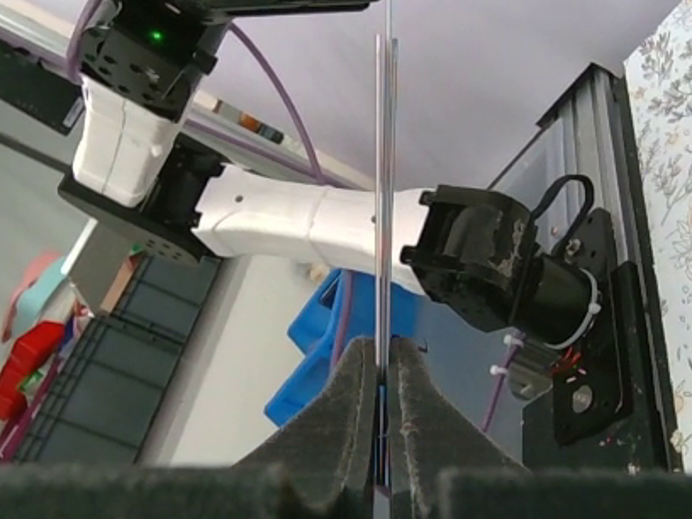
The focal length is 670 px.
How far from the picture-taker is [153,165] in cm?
45.0

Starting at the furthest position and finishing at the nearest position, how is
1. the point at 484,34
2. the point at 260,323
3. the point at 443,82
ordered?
the point at 260,323 > the point at 443,82 > the point at 484,34

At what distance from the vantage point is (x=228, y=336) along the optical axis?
265.4 centimetres

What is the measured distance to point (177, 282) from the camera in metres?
2.643

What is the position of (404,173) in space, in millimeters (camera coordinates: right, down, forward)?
(75, -109, 846)

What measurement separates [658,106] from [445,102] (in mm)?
266

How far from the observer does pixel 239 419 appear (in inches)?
98.26

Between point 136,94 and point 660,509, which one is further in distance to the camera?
point 136,94

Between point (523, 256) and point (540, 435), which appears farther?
point (540, 435)

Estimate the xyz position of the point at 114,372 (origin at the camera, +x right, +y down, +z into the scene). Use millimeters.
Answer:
(-799, 391, 2355)

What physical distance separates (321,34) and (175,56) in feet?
1.395

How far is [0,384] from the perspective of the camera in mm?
2283

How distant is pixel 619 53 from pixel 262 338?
219.3cm

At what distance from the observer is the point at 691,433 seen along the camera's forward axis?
1.180 feet

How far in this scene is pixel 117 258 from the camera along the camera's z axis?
993 millimetres

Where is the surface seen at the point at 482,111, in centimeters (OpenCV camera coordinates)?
(15.6, -16.9, 75.2)

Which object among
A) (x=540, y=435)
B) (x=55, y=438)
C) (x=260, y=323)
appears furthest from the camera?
(x=260, y=323)

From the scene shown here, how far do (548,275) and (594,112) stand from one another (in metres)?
0.259

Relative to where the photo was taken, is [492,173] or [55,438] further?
[55,438]

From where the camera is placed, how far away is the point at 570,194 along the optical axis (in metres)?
0.609

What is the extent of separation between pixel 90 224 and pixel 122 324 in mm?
1679

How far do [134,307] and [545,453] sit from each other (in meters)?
2.237

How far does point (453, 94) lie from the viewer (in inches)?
29.29
